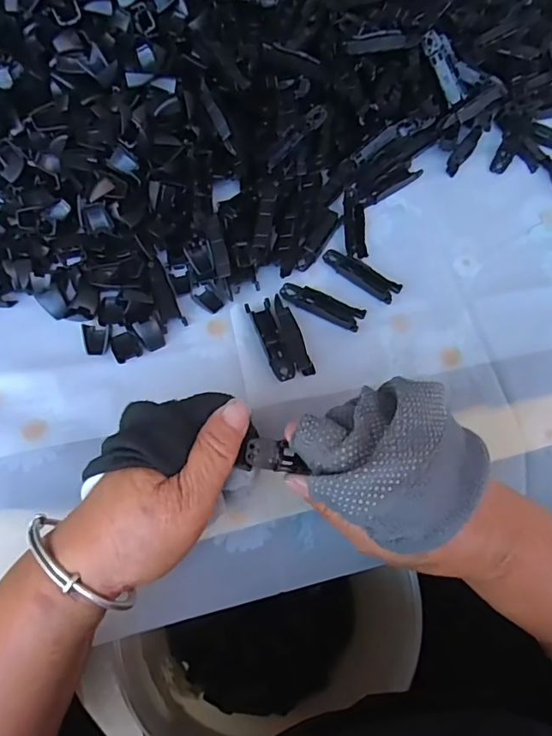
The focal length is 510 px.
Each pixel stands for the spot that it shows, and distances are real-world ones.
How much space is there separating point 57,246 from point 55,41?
159mm

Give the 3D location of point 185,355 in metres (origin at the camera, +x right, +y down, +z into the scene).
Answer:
(-0.065, -0.009, 0.369)

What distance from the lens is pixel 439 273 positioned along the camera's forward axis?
15.64 inches

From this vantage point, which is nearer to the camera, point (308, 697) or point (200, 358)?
point (200, 358)

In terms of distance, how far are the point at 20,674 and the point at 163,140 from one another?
36.1 cm

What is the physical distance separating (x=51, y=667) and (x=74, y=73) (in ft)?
1.33

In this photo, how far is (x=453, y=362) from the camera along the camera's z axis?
363 mm

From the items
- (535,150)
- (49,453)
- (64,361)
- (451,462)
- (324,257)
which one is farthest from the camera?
(535,150)

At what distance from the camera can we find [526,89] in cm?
46.0

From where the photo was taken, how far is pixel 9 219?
1.324 feet

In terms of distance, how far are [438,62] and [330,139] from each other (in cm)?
12.2

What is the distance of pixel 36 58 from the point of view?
1.321ft

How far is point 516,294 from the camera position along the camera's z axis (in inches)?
15.38

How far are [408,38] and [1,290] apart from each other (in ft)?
1.25

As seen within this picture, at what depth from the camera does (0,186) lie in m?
0.41

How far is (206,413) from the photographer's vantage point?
252mm

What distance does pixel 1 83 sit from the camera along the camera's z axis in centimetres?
41.2

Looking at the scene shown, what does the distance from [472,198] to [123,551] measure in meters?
0.39

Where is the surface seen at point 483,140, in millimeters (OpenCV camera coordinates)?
(189, -207, 461)

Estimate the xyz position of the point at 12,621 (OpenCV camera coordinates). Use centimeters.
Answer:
(-11.6, 11.2, 22.7)

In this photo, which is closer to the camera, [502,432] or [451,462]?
[451,462]

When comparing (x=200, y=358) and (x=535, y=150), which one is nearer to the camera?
(x=200, y=358)

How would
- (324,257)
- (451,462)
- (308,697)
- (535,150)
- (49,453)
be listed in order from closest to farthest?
(451,462), (49,453), (324,257), (535,150), (308,697)
